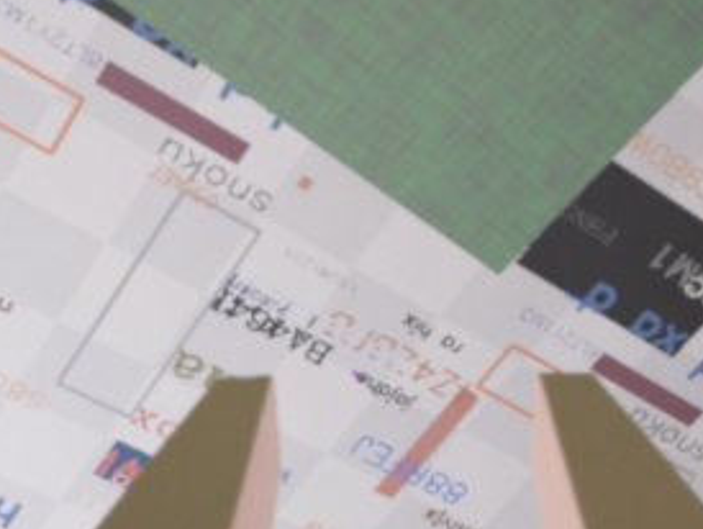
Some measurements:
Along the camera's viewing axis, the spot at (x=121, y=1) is 27.3 cm out.
